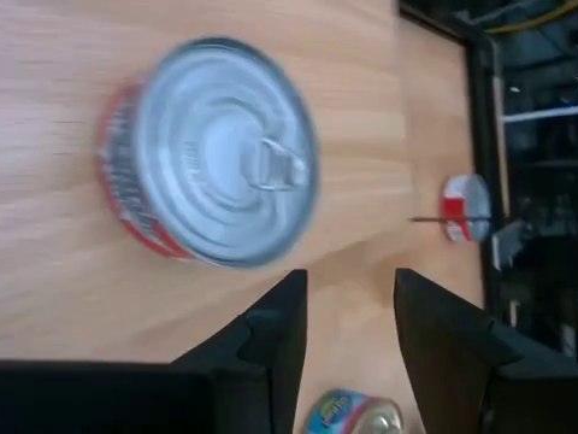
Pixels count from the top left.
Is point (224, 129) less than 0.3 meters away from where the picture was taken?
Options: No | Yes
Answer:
Yes
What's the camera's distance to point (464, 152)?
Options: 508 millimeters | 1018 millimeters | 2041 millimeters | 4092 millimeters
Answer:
508 millimeters
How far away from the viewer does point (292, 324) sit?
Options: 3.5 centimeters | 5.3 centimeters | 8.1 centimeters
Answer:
8.1 centimeters
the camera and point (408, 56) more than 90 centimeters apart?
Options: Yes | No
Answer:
No
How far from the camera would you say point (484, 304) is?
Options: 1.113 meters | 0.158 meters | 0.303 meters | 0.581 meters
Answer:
0.581 meters
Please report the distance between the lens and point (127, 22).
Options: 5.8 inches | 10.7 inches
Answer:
5.8 inches
